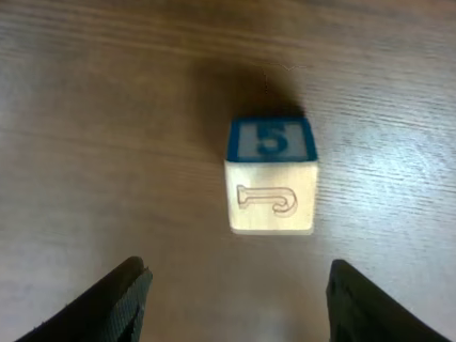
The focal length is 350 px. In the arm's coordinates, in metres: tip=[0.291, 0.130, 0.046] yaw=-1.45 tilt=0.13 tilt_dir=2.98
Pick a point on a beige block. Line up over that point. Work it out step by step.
Beige block: at (270, 187)
Going straight down, the gripper lands at: (238, 207)
Gap right in the picture ≈ 0.010 m
Gap up in the picture ≈ 0.010 m
Picture right, in the arm's axes = (cos(yaw), sin(yaw)) = (cos(-1.45), sin(-1.45)) = (0.121, -0.993)
Picture up, in the arm's axes = (-sin(yaw), cos(yaw)) = (0.993, 0.121)
Move = gap right × picture right + gap up × picture up = 0.010 × (0.121, -0.993) + 0.010 × (0.993, 0.121) = (0.011, -0.009) m
New position = tip + move = (0.291, 0.130) + (0.011, -0.009) = (0.302, 0.121) m
Length of the move = √(0.011² + (-0.009)²) = 0.014 m
Lined up before the move (within 0.02 m)? 0.014 < 0.02, so yes
